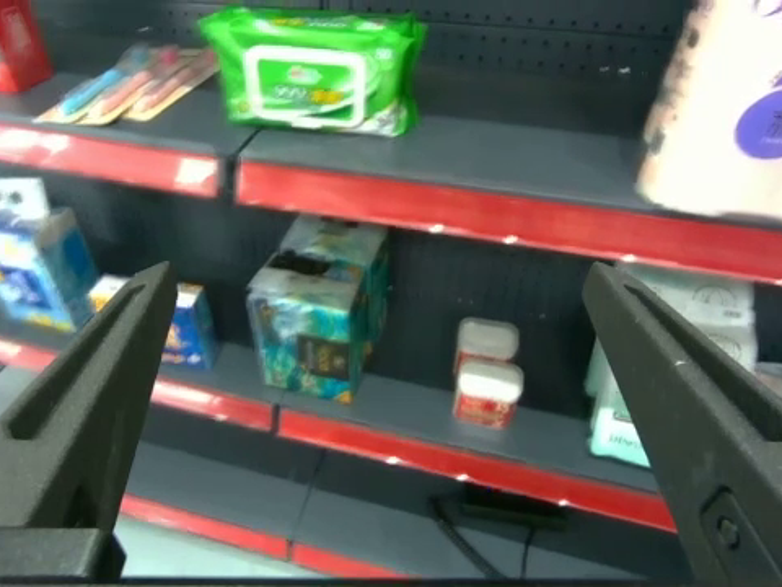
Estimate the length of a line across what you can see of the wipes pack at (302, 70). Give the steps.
Actual size ≈ 18.5 cm
Edge pixels: (220, 67), (410, 76)
Size in pixels = sqrt((410 - 220)^2 + (76 - 67)^2) = 190 px
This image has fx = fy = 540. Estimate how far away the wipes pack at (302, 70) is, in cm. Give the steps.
Distance = focal length * actual size / size in pixels = 540 * 18.5 / 190 = 52.6 cm
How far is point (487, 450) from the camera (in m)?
0.719
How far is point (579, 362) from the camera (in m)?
0.834
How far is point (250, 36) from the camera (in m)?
0.495
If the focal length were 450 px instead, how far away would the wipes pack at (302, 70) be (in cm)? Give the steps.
Distance = focal length * actual size / size in pixels = 450 * 18.5 / 190 = 43.8 cm
